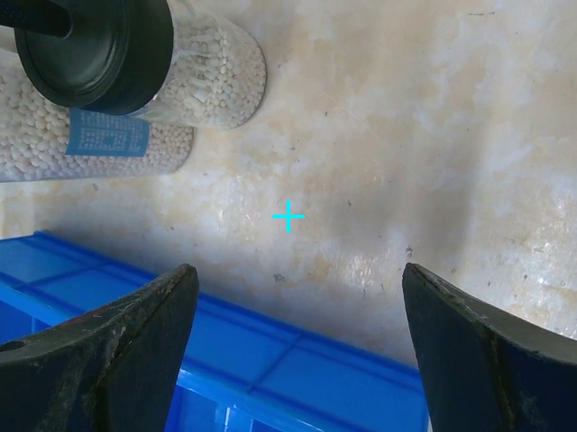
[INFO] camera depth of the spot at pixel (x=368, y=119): 21.9 cm.
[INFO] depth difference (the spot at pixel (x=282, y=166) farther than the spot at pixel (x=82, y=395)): 16.9 cm.
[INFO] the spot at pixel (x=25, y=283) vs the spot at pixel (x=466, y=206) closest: The spot at pixel (x=466, y=206).
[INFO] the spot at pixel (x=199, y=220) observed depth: 27.5 cm.
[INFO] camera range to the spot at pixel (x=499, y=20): 18.6 cm.
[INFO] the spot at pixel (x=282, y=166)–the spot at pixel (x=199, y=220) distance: 7.3 cm.
